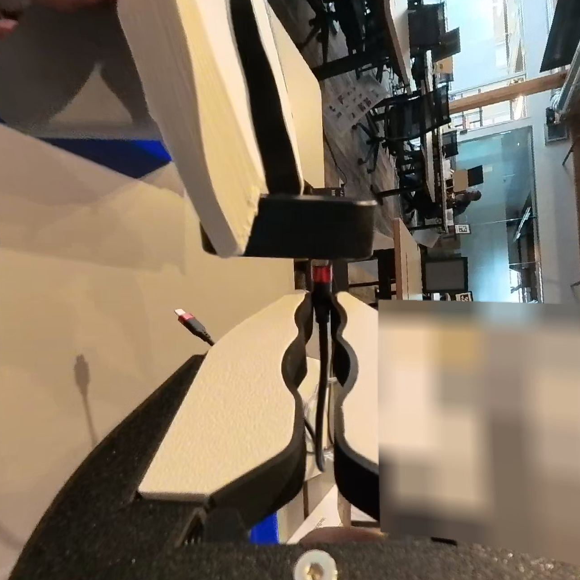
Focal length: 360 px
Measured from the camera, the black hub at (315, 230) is 0.122m away.
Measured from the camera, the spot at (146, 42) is 0.081m away.
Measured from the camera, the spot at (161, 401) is 0.083m away.
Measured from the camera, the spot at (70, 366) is 0.312m away.
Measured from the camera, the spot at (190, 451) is 0.070m away.
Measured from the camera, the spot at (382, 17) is 2.144m away.
